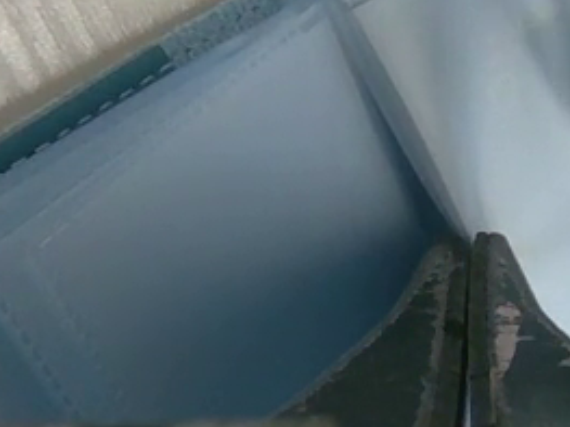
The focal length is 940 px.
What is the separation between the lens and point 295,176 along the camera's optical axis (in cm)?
13.2

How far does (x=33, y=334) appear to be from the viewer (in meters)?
0.121

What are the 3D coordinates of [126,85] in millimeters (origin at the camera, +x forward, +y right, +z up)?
(126, -19, 17)

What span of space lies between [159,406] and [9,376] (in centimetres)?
1.9

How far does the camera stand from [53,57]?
0.403 ft

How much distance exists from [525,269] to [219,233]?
0.169ft

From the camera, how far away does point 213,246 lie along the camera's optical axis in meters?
0.129

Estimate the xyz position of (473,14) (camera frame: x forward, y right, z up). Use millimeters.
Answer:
(135, 28, 29)

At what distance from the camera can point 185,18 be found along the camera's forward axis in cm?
12.9

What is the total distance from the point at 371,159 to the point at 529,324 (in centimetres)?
4.2

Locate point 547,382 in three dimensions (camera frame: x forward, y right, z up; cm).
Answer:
(8.6, 2.5, -1.6)

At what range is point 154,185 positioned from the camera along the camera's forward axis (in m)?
0.124

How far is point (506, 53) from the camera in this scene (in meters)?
0.138

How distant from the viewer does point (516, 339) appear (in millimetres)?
97

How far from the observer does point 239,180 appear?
0.129 m

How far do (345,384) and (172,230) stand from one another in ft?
0.140

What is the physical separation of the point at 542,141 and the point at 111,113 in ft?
0.215
